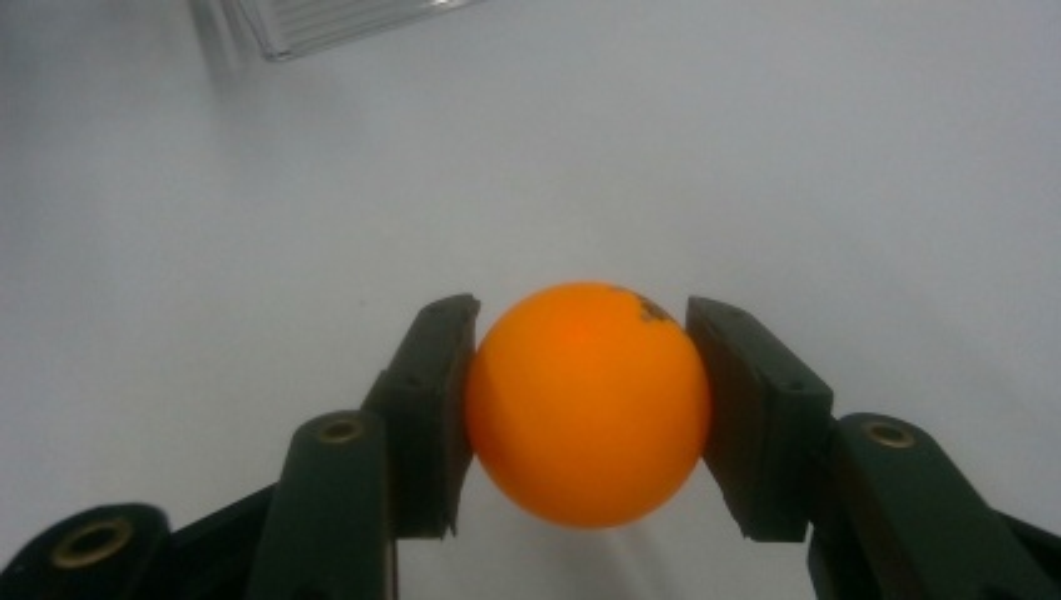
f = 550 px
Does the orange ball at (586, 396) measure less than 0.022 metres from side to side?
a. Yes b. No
b. No
